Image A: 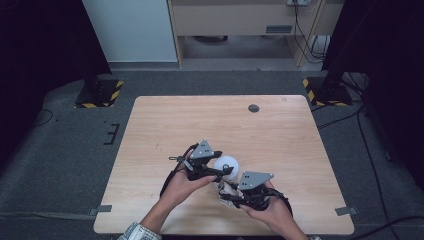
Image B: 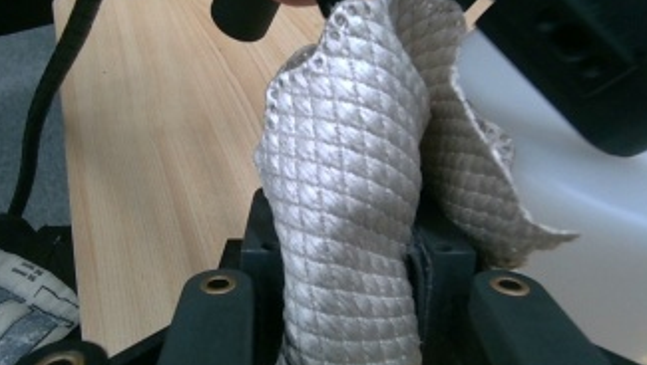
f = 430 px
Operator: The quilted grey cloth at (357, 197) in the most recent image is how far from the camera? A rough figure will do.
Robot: 0.07 m
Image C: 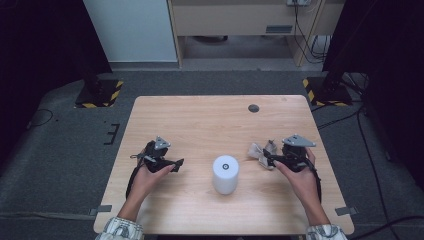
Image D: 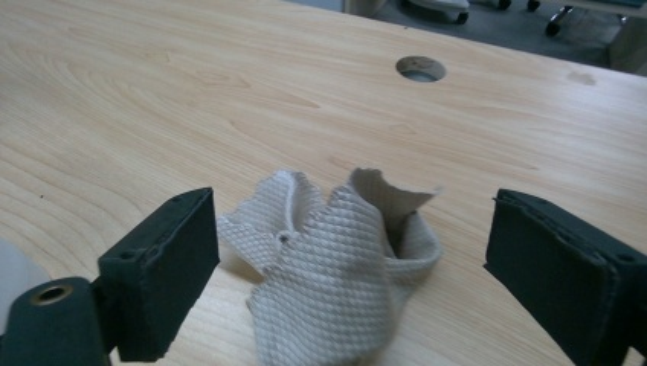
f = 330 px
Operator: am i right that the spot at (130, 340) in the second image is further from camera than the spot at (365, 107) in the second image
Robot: yes
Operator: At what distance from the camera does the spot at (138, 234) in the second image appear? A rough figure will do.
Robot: 0.22 m
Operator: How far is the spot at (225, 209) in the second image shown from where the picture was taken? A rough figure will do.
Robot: 0.23 m
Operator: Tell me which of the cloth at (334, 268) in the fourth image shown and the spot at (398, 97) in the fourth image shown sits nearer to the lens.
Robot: the cloth at (334, 268) in the fourth image shown
